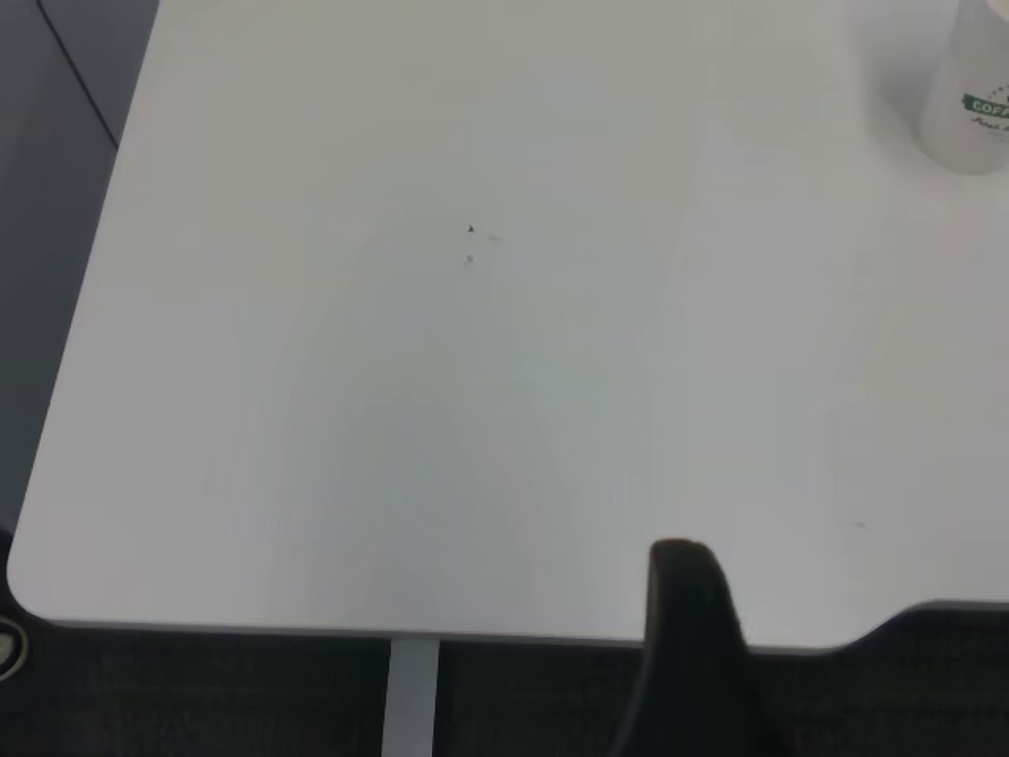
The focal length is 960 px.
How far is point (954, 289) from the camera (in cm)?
56.7
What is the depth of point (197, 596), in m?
0.490
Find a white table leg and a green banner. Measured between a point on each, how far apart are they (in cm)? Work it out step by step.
White table leg: pixel (407, 734), depth ≈ 127.2 cm
Green banner: pixel (979, 106), depth ≈ 55.9 cm
Offset in the image plane ≈ 73.7 cm
Depth offset = 127.2 - 55.9 = 71.3 cm
Total distance = √(offset in the image plane² + depth offset²) = √(73.7² + 71.3²) = 102.5 cm
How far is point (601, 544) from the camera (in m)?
0.500
